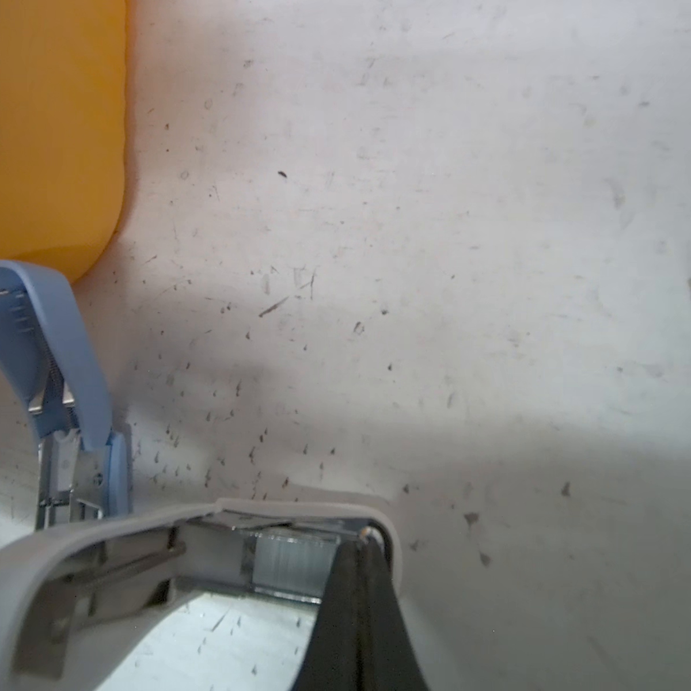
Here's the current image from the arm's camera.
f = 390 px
Gripper needs to face the blue stapler @ 47,360. What's the shift across and up/down in inches? Count left and up as positive. Answer: (3.9, 1.0)
In this wrist-cam shot, is the yellow tray @ 18,150 on the left or the right side of the fingers? Answer: left
How far forward must the end effector still travel before its fingertips draw even with the yellow tray @ 18,150 in inches? Answer: 2.3
Give the vertical distance between the gripper's pointing direction and the yellow tray @ 18,150 in the hand-mounted camera view. Report lengths in inches. Use signs: + is up. Answer: 3.3
